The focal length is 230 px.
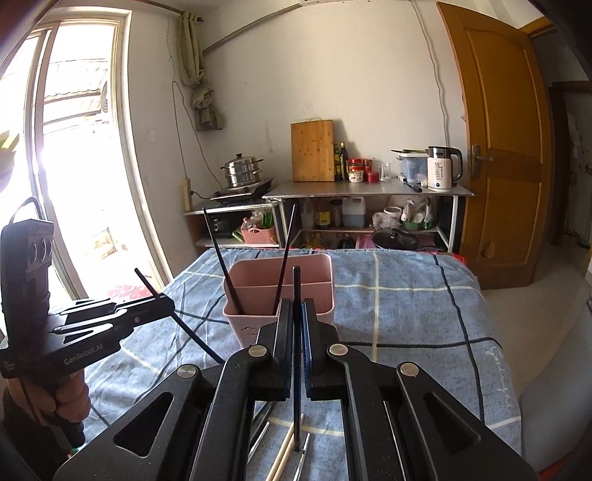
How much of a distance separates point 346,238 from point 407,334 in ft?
4.464

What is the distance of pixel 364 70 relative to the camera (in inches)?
45.07

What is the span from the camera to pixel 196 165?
1531mm

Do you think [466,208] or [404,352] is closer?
[404,352]

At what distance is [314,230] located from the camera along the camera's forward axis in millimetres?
1612

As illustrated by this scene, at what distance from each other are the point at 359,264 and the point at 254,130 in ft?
4.847

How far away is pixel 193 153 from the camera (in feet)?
4.874

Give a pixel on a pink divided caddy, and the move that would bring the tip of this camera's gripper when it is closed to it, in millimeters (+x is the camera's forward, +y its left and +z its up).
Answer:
(244, 326), offset (155, 67, -66)

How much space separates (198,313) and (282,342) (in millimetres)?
427

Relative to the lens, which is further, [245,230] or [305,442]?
[245,230]

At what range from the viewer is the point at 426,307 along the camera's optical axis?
0.365 m

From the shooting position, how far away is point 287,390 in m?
0.066

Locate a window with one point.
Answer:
(74, 148)

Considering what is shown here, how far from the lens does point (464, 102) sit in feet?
2.627

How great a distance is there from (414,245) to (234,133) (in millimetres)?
1543

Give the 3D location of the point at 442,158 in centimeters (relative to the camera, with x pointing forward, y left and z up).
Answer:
(90.5, -74.6, 45.3)

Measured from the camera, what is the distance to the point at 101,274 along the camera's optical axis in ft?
7.745

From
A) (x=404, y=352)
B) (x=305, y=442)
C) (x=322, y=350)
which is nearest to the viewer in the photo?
(x=322, y=350)

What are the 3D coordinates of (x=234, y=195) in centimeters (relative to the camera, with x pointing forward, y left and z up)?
(135.1, 37.0, 32.7)
